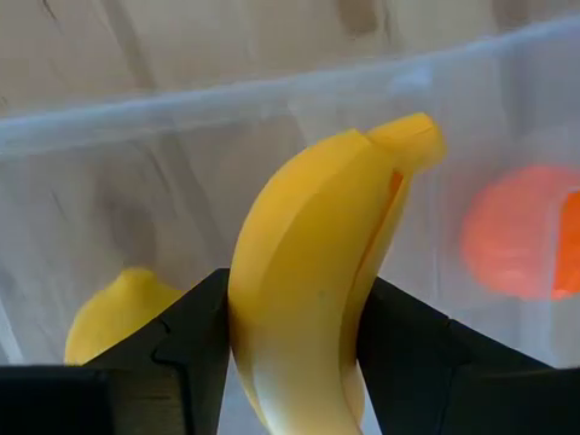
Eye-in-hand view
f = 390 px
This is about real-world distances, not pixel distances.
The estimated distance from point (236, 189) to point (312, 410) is 8.1 centimeters.
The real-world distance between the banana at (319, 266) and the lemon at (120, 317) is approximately 7.0 centimeters.
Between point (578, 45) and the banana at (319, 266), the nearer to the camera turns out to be the banana at (319, 266).
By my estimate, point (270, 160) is 14.3 centimeters from the camera.
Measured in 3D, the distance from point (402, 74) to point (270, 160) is 5.7 centimeters.
